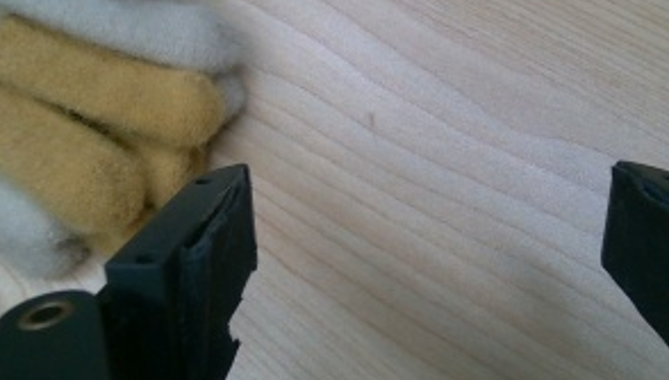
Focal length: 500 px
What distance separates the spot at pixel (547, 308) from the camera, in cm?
12.2cm

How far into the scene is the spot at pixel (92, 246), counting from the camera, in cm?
14.6cm

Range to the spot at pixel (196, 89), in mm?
138mm

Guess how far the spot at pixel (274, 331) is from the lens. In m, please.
0.132m

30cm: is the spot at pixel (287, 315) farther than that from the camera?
No

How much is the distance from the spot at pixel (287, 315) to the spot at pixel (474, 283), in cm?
4.9cm

